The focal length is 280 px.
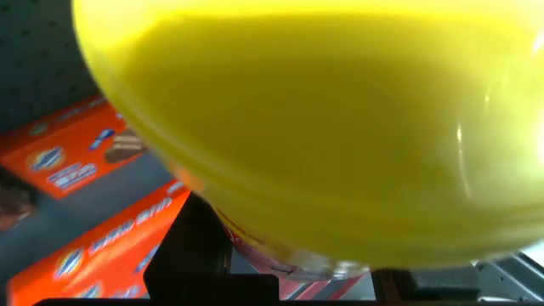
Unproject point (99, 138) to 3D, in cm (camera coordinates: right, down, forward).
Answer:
(-21.8, -2.4, 34.8)

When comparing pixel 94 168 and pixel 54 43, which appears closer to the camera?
pixel 54 43

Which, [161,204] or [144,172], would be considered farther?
[144,172]

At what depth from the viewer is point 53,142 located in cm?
31.8

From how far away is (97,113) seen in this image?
1.073 feet

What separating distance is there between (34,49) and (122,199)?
192 mm

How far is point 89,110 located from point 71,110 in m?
0.022

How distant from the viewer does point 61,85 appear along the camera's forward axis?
0.326 metres

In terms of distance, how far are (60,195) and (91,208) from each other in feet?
0.163

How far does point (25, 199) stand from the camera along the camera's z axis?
348 mm

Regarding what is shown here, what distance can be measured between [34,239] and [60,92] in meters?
0.182

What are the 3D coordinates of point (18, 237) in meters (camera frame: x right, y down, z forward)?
(-0.308, 0.098, 0.334)

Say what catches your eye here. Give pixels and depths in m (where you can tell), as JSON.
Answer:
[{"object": "grey shelf", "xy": [93, 208], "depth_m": 0.358}, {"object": "pegboard", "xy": [35, 51], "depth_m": 0.292}, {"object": "orange box", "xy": [93, 254], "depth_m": 0.200}, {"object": "chip can", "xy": [280, 254]}]

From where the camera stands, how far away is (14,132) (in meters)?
0.313

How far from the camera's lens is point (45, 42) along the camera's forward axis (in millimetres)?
292

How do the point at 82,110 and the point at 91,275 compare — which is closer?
the point at 91,275

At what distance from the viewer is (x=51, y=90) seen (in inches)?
12.65

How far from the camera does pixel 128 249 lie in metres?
0.212
